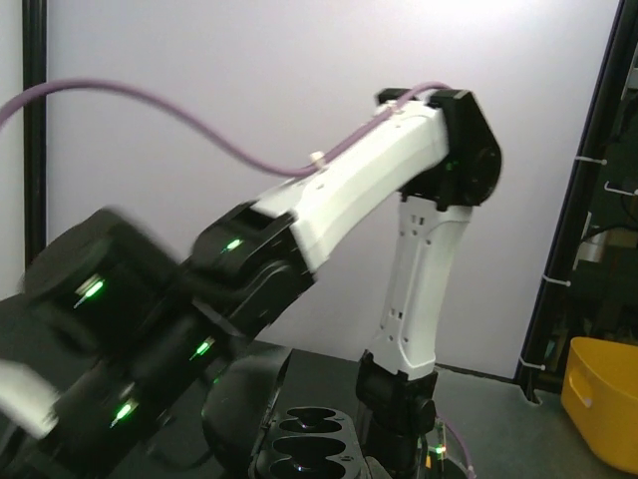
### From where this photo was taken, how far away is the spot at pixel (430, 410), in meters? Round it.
0.48 meters.

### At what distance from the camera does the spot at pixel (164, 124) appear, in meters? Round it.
0.82 meters.

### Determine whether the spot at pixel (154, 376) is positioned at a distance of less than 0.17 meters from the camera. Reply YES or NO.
NO.

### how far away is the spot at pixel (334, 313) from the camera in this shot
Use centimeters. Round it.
84 centimeters.

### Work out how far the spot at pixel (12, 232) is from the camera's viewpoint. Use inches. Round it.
34 inches.

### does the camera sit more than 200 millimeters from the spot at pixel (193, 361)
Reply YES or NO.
YES.

